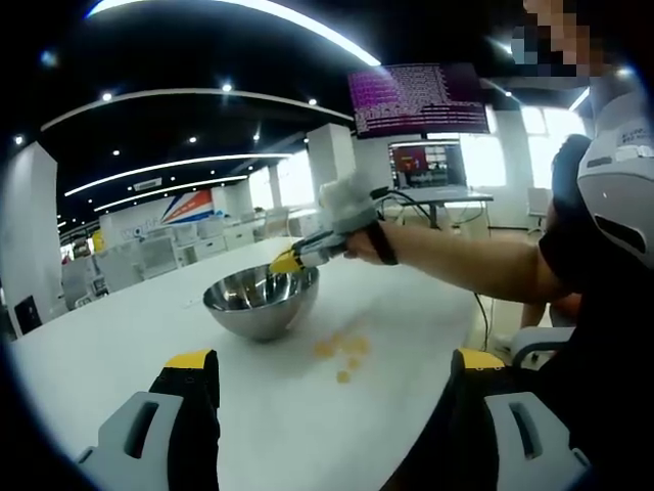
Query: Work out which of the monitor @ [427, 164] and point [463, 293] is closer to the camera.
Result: point [463, 293]
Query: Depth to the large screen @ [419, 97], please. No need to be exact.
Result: ~28 inches
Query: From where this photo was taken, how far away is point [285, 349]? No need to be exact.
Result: ~12 inches
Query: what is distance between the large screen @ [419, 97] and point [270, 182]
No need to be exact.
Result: ~204 inches
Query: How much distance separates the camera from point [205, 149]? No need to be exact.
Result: ~160 inches
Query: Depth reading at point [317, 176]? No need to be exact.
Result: ~186 inches
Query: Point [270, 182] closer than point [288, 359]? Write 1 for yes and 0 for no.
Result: 0
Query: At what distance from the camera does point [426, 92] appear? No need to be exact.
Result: ~28 inches
